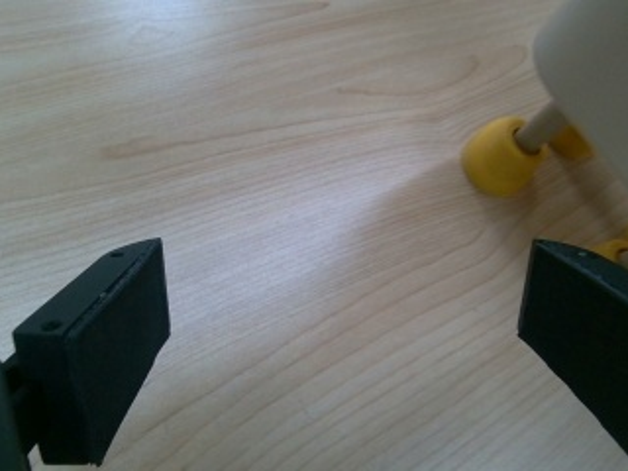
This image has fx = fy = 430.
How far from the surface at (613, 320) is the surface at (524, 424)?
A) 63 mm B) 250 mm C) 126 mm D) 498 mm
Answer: C)
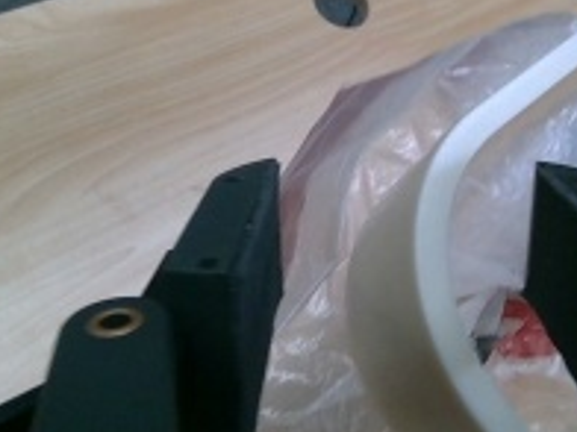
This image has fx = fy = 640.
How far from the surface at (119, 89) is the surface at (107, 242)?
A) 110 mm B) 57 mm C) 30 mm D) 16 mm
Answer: A)
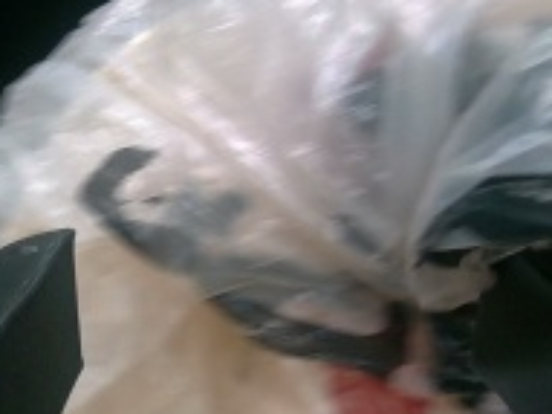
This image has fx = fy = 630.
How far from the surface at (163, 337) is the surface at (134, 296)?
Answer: 11 mm.
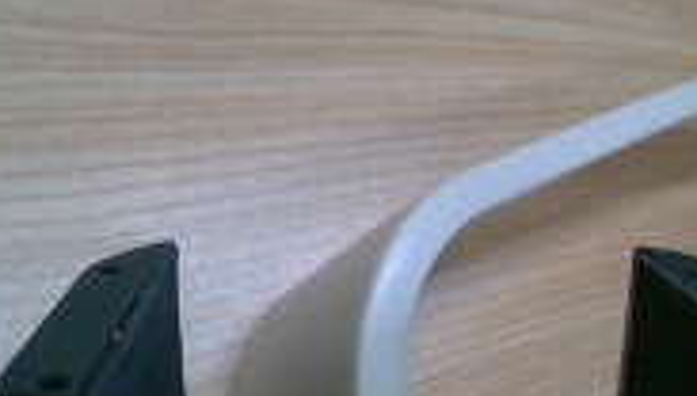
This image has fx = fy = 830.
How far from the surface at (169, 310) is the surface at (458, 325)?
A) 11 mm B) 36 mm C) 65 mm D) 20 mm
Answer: C)
